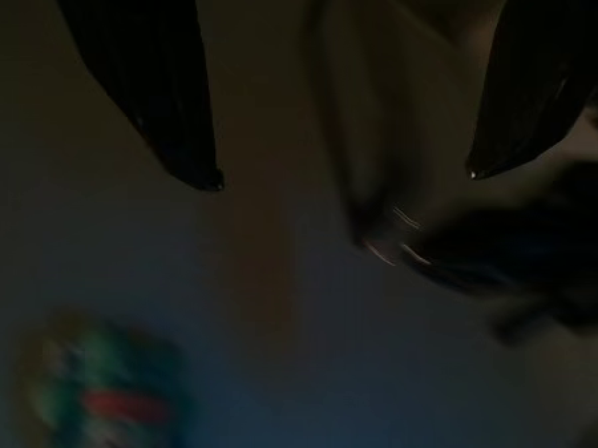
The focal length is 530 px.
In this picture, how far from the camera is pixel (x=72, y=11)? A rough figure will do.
7 centimeters.
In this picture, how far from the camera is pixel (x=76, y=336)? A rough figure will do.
30 centimeters.
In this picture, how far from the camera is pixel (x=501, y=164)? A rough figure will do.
11 centimeters.
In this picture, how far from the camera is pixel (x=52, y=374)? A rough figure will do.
26 centimeters.
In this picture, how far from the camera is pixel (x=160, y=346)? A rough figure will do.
30 centimeters.
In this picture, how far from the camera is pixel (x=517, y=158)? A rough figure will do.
10 centimeters.
